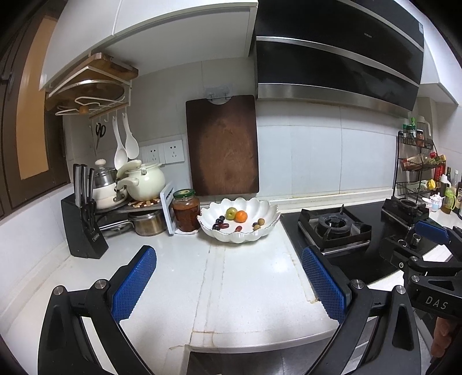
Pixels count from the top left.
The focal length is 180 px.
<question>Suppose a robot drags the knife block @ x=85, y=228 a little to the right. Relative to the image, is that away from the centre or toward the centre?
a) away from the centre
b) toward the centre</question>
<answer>b</answer>
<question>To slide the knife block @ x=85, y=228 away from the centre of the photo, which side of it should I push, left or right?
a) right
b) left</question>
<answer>a</answer>
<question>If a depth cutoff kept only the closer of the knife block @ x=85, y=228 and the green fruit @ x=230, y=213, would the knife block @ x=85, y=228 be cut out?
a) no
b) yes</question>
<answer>a</answer>
